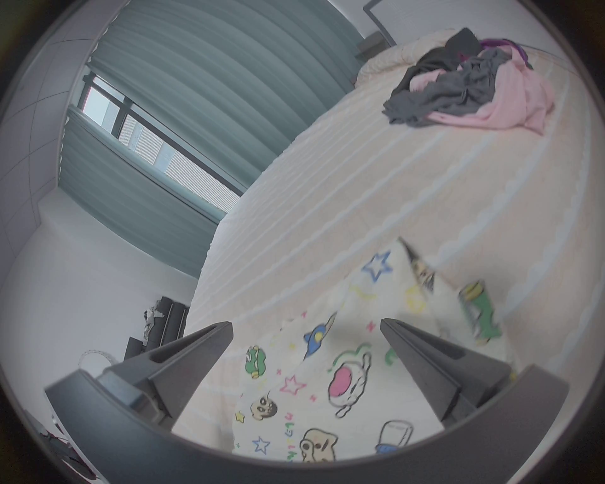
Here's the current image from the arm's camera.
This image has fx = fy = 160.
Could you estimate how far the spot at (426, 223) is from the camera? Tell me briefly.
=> 15.8 cm or so.
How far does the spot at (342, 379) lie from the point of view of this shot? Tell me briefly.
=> It's about 10.8 cm away.
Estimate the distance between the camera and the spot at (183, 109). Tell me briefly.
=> That's 90.8 cm.
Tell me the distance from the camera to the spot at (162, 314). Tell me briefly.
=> 149.5 cm or so.
